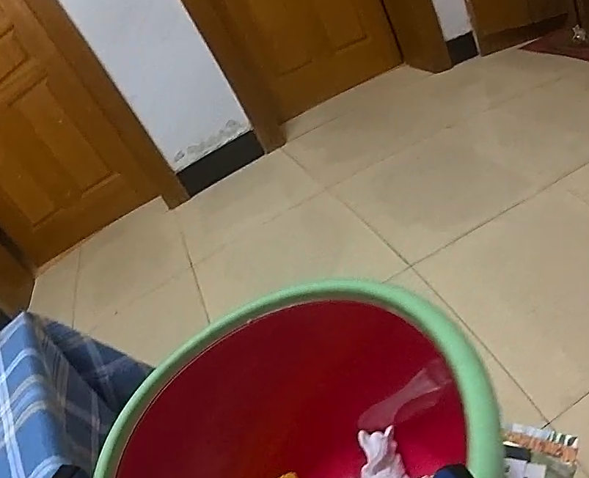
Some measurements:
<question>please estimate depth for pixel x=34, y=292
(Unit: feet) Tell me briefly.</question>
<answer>I'd say 6.0 ft.</answer>
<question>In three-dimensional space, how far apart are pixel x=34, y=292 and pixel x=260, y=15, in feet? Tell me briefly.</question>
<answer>The distance is about 5.2 ft.</answer>
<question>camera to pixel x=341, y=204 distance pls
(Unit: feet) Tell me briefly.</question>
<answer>Estimated at 4.4 ft.</answer>
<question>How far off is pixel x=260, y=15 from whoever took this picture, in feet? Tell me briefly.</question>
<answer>5.9 ft.</answer>
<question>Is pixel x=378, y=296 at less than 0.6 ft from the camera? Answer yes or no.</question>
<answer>No</answer>
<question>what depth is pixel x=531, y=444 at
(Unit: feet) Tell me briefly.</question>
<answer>Depth: 1.2 ft.</answer>
